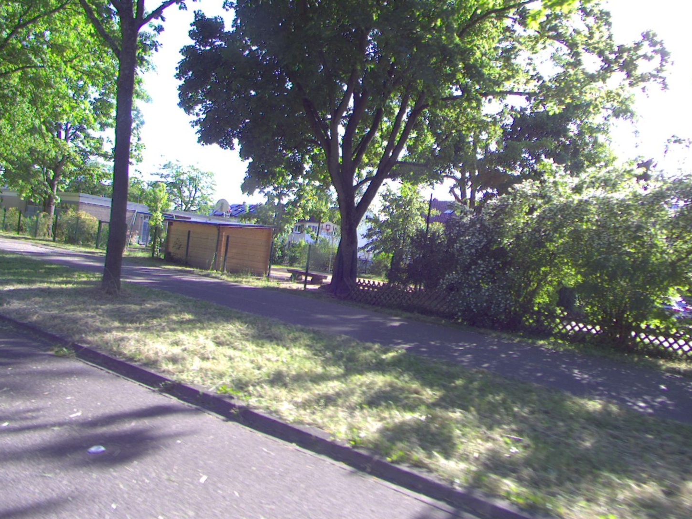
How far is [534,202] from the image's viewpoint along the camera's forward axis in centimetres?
1116

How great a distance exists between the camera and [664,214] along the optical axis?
9153 mm

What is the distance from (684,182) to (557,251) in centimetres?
280

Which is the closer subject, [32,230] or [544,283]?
[544,283]

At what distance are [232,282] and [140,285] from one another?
164 inches

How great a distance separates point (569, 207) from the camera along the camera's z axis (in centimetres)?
1084

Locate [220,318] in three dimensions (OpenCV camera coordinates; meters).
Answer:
(-2.18, 1.00, 8.42)

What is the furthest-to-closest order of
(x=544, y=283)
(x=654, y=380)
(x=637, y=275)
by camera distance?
(x=544, y=283) → (x=637, y=275) → (x=654, y=380)

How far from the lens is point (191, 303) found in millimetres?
9743

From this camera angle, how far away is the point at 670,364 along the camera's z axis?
8917mm

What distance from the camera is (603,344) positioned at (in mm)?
10675

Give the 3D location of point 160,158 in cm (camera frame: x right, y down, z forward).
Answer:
(-2965, -1559, 7767)

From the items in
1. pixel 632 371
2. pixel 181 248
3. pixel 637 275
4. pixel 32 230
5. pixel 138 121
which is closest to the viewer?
pixel 632 371

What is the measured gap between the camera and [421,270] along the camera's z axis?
16.4m

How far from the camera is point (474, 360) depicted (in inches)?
298

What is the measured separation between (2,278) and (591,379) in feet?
38.1

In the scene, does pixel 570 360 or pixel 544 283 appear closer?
pixel 570 360

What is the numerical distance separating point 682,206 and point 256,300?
388 inches

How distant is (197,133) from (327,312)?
8.14 metres

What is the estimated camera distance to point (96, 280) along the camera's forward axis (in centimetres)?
1182

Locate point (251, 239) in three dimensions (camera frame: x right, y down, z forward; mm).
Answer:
(-4261, -860, 21619)

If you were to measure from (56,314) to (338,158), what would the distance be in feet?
35.4

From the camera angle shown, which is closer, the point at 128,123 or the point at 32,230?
the point at 128,123
